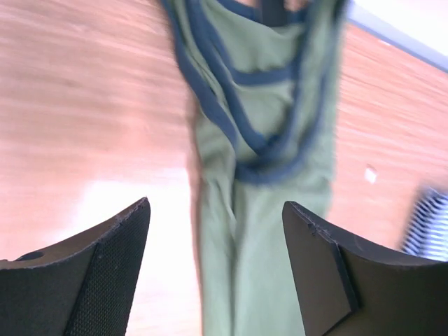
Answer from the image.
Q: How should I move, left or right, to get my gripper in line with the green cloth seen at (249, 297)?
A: right
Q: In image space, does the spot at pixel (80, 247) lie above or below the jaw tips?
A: below
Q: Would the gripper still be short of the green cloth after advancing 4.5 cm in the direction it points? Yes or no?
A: no
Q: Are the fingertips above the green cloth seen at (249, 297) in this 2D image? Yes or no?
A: yes
